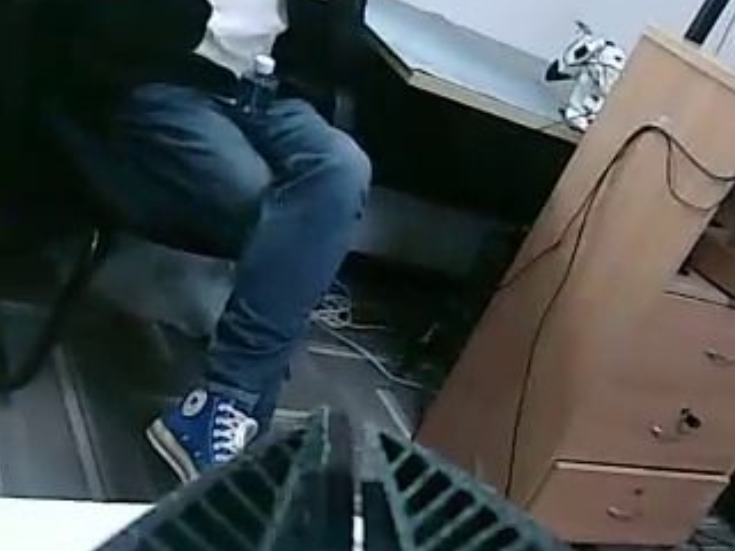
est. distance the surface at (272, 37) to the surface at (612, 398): 2.5 ft
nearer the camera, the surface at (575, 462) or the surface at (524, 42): the surface at (575, 462)
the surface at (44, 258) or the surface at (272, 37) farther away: the surface at (44, 258)
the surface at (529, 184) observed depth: 7.2 ft
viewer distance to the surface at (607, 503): 5.8 ft
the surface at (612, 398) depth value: 5.3 ft
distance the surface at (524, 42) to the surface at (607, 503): 3.7 ft
